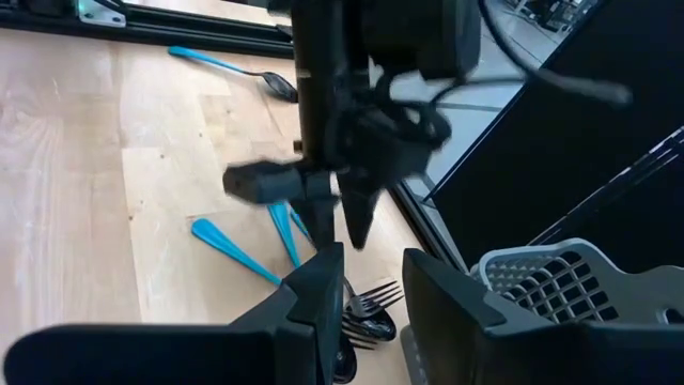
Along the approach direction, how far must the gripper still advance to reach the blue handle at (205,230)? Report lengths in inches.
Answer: About 7.9 inches along the axis.
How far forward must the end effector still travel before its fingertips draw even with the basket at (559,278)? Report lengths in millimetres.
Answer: I'd say 135 millimetres.
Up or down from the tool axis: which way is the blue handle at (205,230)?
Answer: You'd move down.
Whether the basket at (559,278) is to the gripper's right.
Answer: Yes.
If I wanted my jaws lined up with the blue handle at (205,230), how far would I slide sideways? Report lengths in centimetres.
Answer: Something like 14.3 centimetres to the left.
